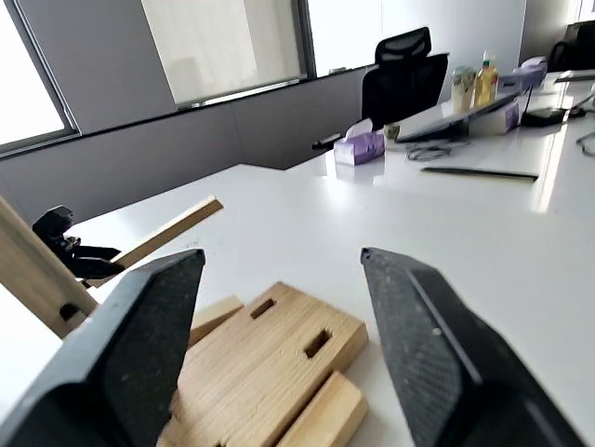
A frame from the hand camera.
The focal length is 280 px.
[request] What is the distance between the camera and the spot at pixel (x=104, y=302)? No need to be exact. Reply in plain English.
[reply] Relative to the camera, the spot at pixel (x=104, y=302) sits at a depth of 0.07 m.
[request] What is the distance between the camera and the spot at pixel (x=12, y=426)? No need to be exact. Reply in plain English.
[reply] Relative to the camera, the spot at pixel (x=12, y=426) sits at a depth of 0.04 m.
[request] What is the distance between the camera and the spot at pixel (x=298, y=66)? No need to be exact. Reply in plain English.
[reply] Relative to the camera, the spot at pixel (x=298, y=66) sits at a depth of 1.76 m.
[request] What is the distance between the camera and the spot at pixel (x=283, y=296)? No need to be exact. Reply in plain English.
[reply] Relative to the camera, the spot at pixel (x=283, y=296) sits at a depth of 0.33 m.
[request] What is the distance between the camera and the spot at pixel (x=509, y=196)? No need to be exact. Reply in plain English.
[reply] Relative to the camera, the spot at pixel (x=509, y=196) sits at a depth of 0.49 m.
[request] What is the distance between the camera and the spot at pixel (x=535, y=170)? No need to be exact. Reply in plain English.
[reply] Relative to the camera, the spot at pixel (x=535, y=170) sits at a depth of 0.55 m.
